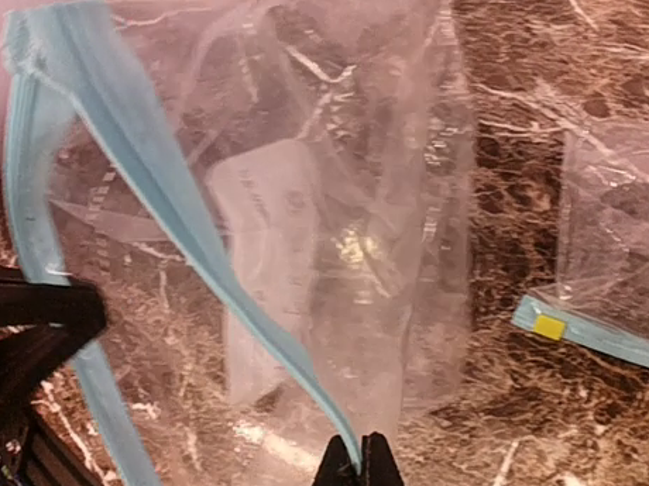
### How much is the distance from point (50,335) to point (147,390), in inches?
7.7

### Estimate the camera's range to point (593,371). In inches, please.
8.2

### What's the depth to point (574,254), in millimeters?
226

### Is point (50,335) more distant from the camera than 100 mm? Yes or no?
Yes.

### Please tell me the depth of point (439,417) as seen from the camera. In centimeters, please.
23.6

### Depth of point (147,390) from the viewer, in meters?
0.319

